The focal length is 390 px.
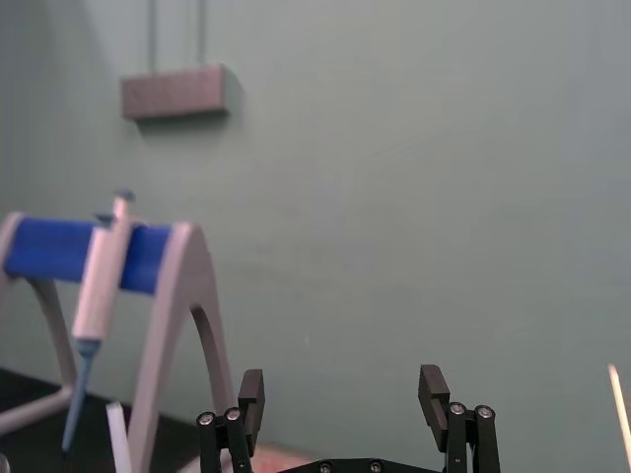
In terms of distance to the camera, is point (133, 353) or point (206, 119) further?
point (133, 353)

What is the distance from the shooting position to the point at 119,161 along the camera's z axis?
2.937ft

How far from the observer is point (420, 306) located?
66.9 cm

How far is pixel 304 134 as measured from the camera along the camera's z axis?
730 millimetres

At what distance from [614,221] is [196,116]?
2.523ft

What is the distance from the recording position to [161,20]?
32.59 inches

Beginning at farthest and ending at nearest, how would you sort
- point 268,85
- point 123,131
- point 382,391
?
point 123,131, point 268,85, point 382,391

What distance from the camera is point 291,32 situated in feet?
2.38

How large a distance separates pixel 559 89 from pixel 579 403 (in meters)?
0.48

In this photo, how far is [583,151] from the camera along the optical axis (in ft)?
1.88

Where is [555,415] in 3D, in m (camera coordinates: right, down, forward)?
(0.368, 0.269, 0.599)

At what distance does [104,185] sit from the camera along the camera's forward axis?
36.13 inches

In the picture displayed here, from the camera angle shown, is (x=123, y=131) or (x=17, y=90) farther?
(x=17, y=90)

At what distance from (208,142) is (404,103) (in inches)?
15.90

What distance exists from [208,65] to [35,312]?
825mm

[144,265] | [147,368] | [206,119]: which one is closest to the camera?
[147,368]

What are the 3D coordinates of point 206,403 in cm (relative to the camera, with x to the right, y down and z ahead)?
(-24.3, 34.7, 83.3)

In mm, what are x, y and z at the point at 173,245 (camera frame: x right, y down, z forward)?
(-135, 3, 357)

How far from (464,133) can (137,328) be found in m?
0.81

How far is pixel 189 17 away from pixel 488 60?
599 mm

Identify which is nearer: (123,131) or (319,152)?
(319,152)

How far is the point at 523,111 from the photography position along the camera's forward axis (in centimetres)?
59.9

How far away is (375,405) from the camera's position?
70.4 cm
